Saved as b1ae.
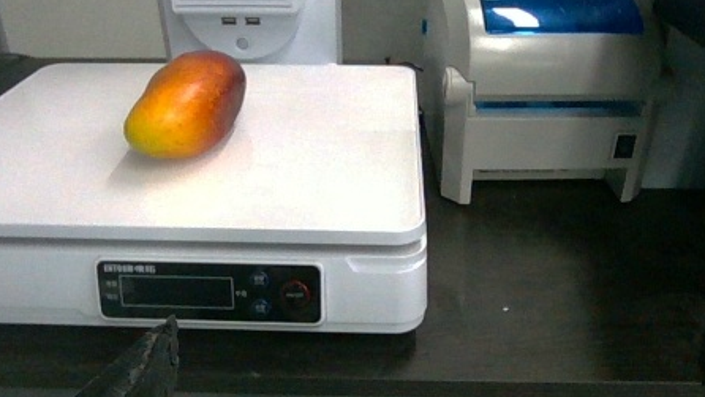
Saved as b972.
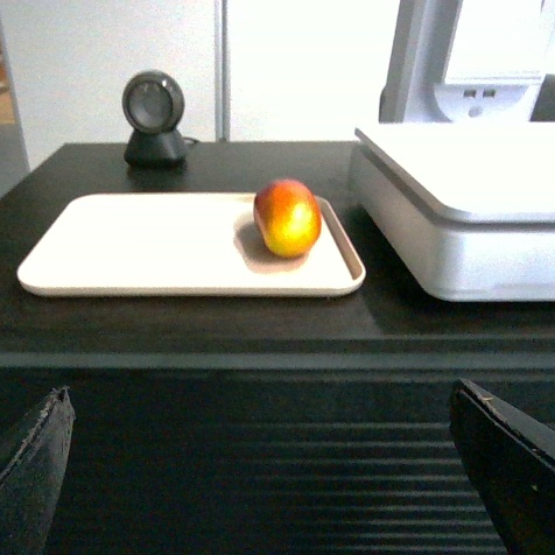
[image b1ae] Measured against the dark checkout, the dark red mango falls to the left in the image.
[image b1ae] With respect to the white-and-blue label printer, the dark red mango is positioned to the left in the frame.
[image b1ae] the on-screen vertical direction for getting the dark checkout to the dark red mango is up
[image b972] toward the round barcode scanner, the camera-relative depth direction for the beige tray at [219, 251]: farther
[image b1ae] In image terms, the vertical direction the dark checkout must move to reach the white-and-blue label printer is up.
